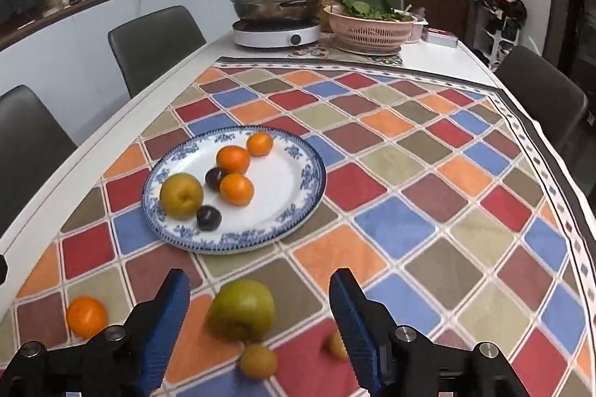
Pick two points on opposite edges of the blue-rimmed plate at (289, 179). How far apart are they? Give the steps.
Physical span ≈ 21.2 cm
Edges: (142, 204), (325, 174)
Span in the image = sqrt((325 - 142)^2 + (204 - 174)^2) = 185 px
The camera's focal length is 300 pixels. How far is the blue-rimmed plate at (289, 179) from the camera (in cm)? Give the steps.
Distance from the camera = focal length * physical span / span in the image = 300 * 21.2 / 185 = 34.4 cm
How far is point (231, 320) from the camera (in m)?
0.203
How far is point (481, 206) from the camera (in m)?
0.296
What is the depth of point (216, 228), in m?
0.306
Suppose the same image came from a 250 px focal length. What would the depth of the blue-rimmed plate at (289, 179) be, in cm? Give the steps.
Distance from the camera = focal length * physical span / span in the image = 250 * 21.2 / 185 = 28.6 cm
